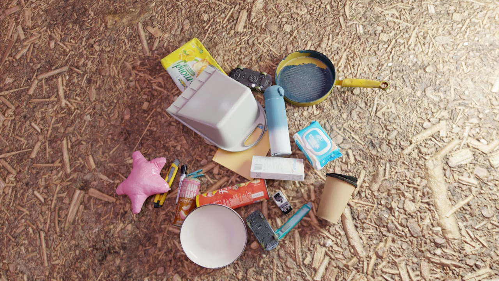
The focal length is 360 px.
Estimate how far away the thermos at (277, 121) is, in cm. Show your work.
Edges: (272, 85), (281, 156)
Real size across the view: about 22.4 cm
Size in the image = sqrt((281 - 272)^2 + (156 - 85)^2) = 72 px
Distance from the camera = focal length * real size / size in the image = 360 * 22.4 / 72 = 112.0 cm
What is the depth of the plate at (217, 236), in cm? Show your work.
Edges: (179, 236), (247, 236)
Real size across the view: about 19.4 cm
Size in the image = 247 - 179 = 68 px
Distance from the camera = focal length * real size / size in the image = 360 * 19.4 / 68 = 102.7 cm
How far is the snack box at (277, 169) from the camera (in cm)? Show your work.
Edges: (250, 167), (304, 170)
Real size across the view: about 16.0 cm
Size in the image = sqrt((304 - 250)^2 + (170 - 167)^2) = 54 px
Distance from the camera = focal length * real size / size in the image = 360 * 16.0 / 54 = 106.7 cm
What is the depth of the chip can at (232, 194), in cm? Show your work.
Edges: (196, 206), (267, 186)
Real size across the view: about 21.8 cm
Size in the image = sqrt((267 - 196)^2 + (206 - 186)^2) = 74 px
Distance from the camera = focal length * real size / size in the image = 360 * 21.8 / 74 = 106.1 cm
